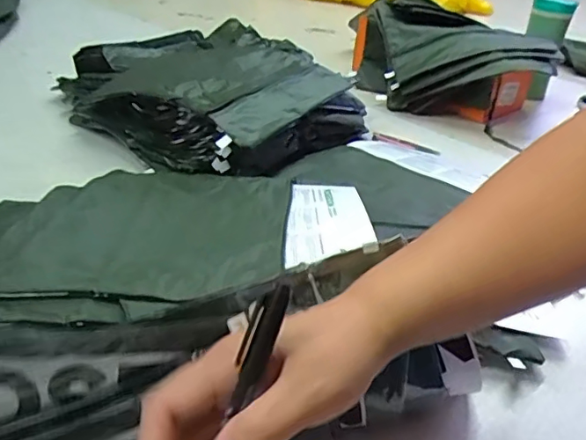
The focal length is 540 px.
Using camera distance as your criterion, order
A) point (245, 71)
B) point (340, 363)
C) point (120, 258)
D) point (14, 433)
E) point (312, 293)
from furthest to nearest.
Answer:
point (245, 71) → point (120, 258) → point (312, 293) → point (14, 433) → point (340, 363)

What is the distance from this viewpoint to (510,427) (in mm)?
396

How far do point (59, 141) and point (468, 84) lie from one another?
2.172 ft

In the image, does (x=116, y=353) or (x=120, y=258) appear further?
(x=120, y=258)

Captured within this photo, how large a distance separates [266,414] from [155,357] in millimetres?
94

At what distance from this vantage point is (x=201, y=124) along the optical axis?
24.88 inches

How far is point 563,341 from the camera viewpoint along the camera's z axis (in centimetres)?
46.3

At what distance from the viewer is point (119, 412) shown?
0.286 metres

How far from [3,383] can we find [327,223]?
0.297m

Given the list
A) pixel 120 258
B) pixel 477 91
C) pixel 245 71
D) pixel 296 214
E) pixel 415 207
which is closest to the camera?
pixel 120 258

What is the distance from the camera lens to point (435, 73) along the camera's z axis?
3.057ft

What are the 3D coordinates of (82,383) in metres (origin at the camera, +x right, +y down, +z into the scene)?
(-0.109, 0.085, 0.283)

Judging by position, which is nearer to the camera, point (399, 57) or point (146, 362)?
point (146, 362)

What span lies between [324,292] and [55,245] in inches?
9.24

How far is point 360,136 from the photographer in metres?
0.806

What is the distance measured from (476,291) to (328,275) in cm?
8.7

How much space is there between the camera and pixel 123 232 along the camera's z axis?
471 mm

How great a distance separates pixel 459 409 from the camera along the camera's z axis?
39.3 centimetres

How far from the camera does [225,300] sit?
31.1 centimetres

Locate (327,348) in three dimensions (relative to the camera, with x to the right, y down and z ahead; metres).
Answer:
(0.016, 0.059, 0.251)

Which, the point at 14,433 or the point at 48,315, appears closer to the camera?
the point at 14,433

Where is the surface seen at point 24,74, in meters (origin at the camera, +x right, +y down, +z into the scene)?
(-0.428, -0.232, 0.865)

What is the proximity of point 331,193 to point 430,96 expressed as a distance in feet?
1.525
